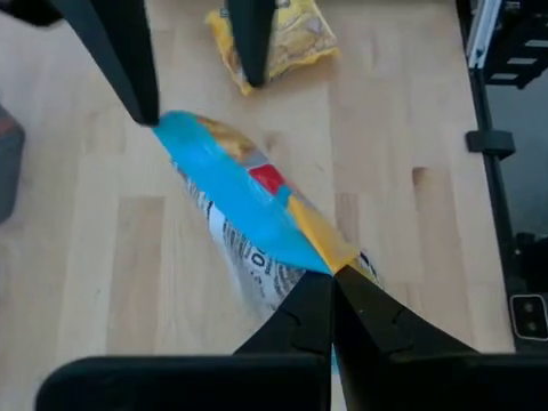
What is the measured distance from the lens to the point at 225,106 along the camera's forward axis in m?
0.439

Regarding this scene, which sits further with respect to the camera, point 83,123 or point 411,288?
point 83,123

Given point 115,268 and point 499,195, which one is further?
point 499,195

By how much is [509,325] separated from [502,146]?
208 mm

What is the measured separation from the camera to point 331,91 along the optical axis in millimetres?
450

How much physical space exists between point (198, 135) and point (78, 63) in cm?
39.8

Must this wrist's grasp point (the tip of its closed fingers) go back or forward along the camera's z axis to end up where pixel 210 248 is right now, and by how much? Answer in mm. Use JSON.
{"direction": "forward", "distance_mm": 283}

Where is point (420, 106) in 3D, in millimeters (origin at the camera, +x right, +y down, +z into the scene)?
(182, -122, 449)

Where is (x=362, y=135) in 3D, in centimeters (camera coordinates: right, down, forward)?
(10.5, -8.3, 43.5)

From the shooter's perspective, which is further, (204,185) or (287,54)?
(287,54)

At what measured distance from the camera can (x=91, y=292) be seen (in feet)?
1.235

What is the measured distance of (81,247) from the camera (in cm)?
38.9

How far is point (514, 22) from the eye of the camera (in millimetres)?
530

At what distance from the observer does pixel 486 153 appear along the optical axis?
43.4cm

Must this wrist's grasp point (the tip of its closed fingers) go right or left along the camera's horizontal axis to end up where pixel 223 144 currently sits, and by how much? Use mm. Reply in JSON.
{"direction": "left", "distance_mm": 33}

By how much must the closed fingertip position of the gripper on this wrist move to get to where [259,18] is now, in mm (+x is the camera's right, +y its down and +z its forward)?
(-20, -86, 21)

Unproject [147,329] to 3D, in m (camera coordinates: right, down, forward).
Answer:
(-0.124, 0.122, 0.368)

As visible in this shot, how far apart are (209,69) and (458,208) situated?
0.337m

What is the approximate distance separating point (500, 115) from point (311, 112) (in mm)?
1298

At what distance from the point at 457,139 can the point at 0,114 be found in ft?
1.627

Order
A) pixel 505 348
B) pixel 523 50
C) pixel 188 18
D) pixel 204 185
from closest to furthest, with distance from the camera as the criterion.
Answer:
pixel 204 185 → pixel 505 348 → pixel 188 18 → pixel 523 50

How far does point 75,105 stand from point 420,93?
0.412 metres

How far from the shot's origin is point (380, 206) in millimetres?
411

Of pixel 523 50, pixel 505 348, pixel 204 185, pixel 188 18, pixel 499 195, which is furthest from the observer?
pixel 523 50

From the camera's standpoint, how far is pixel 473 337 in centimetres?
37.3

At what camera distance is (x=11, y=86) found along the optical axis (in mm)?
439

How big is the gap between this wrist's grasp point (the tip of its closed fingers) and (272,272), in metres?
0.016
